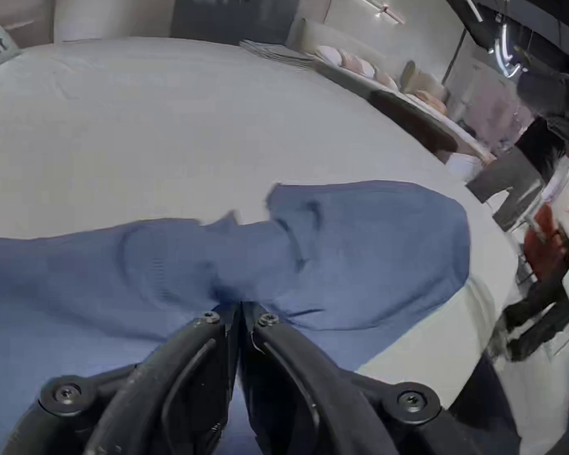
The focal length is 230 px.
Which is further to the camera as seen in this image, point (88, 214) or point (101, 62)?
point (101, 62)

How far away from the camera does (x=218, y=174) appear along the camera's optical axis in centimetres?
20.2

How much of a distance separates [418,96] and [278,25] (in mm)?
3030

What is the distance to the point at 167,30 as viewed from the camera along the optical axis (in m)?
1.674

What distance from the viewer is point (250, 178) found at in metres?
0.215

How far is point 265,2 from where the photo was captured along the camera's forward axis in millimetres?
1855

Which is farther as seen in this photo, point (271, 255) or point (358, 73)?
point (358, 73)

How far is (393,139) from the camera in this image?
529 mm

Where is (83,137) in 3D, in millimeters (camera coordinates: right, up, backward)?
(-207, 91, -169)

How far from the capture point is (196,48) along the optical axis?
660 millimetres

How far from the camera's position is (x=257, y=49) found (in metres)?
0.836

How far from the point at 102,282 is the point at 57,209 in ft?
0.256

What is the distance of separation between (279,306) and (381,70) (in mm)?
3710

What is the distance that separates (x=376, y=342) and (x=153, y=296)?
5.95 inches

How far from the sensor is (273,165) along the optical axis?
0.245m

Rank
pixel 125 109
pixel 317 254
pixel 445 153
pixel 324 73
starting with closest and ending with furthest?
pixel 317 254 < pixel 125 109 < pixel 445 153 < pixel 324 73

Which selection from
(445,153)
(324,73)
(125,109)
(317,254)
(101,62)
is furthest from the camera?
(324,73)

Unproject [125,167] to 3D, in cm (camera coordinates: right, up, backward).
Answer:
(-13.7, 5.0, -16.7)

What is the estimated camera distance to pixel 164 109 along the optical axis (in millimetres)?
255

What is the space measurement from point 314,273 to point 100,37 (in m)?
2.954

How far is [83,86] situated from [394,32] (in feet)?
14.252

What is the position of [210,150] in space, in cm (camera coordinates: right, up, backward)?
(-7.5, 8.0, -22.4)
